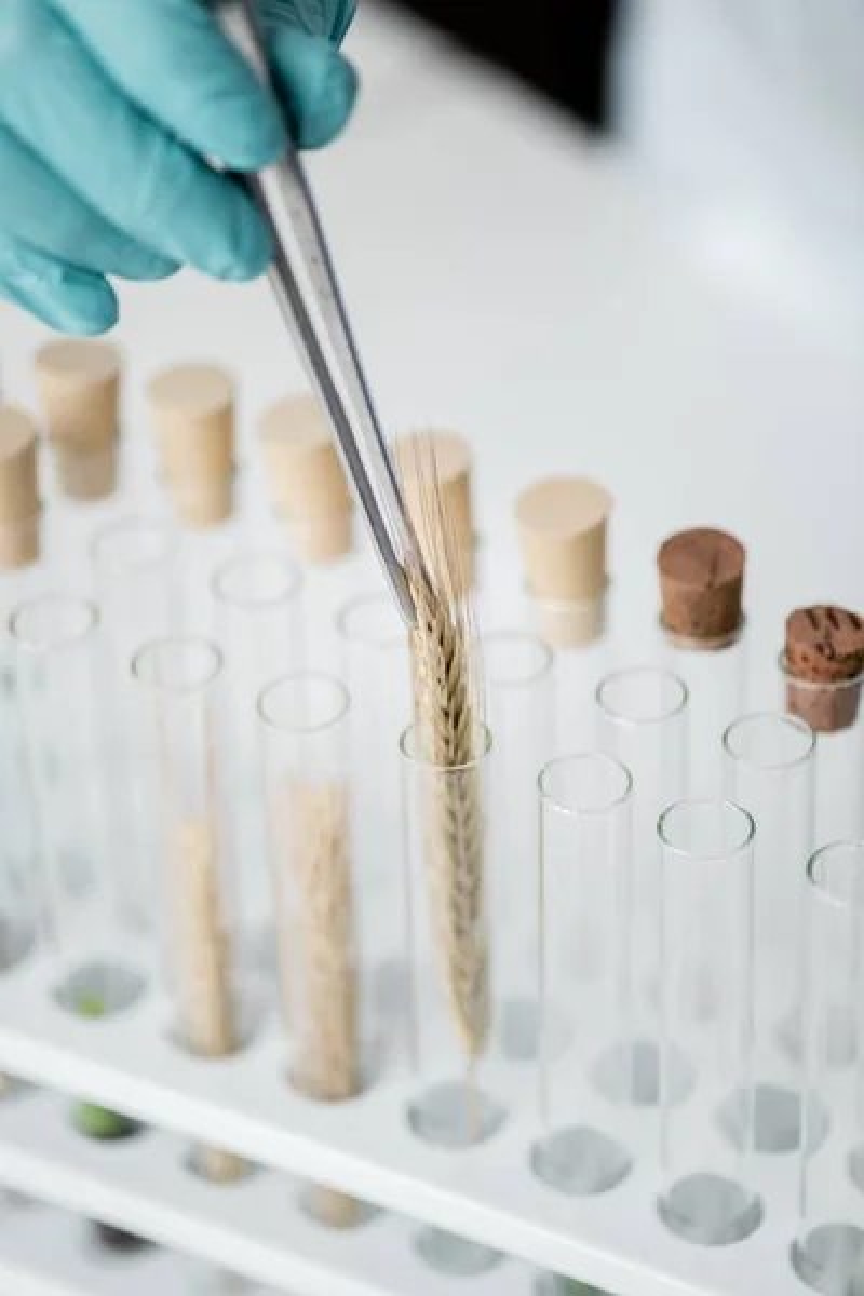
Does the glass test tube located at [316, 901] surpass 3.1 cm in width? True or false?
False.
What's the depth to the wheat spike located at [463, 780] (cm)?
53.8 cm.
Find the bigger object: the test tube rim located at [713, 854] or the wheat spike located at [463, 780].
The wheat spike.
